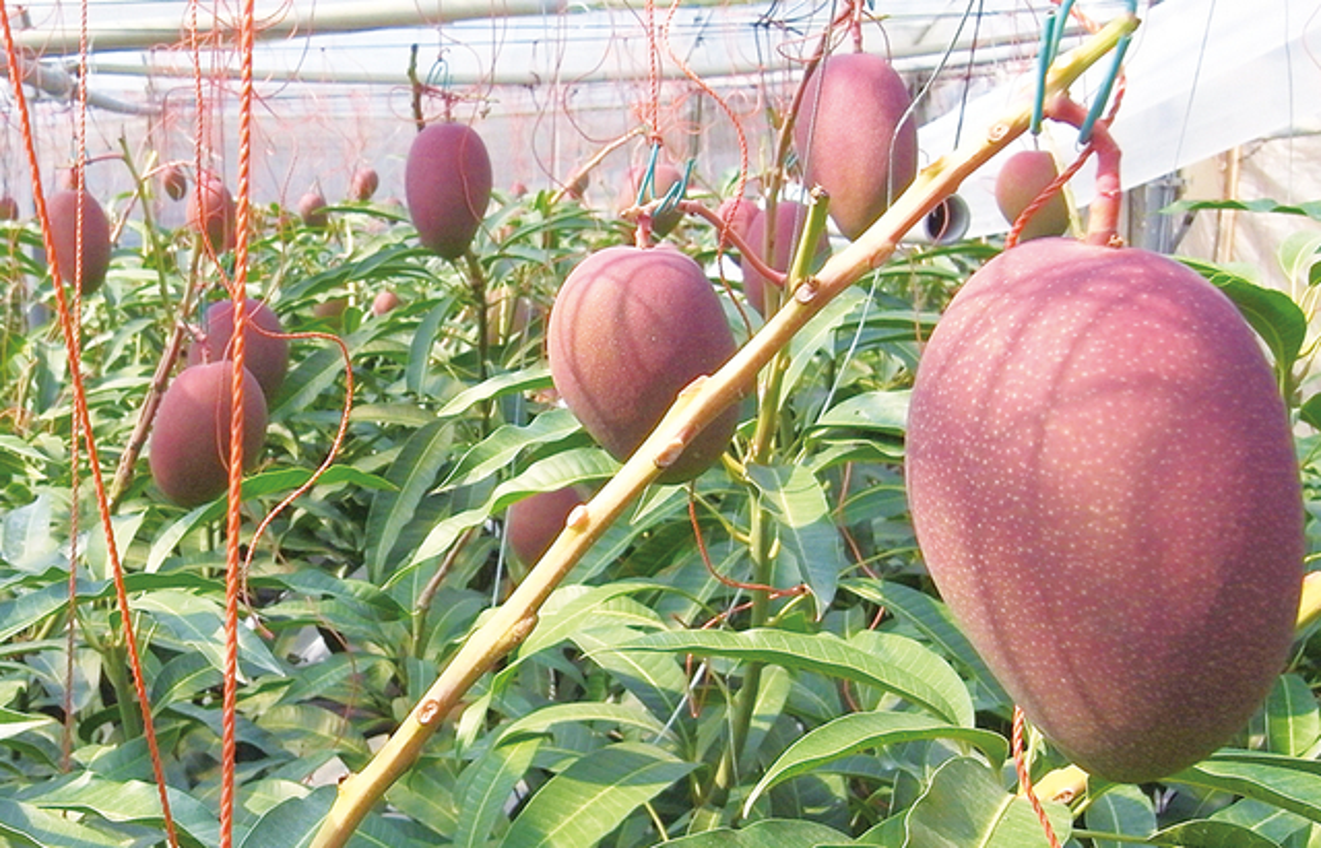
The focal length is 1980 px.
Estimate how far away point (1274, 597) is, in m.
0.502
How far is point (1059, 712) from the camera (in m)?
0.521
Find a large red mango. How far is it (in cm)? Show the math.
Location: (1109, 500)
Opposite edges: (1043, 240), (1175, 768)
Span in pixels = sqrt((1175 - 1043)^2 + (768 - 240)^2) = 544 px
True span ≈ 13.8 cm
Depth = focal length * true span / span in pixels = 1980 * 13.8 / 544 = 50.2 cm
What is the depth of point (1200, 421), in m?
0.488
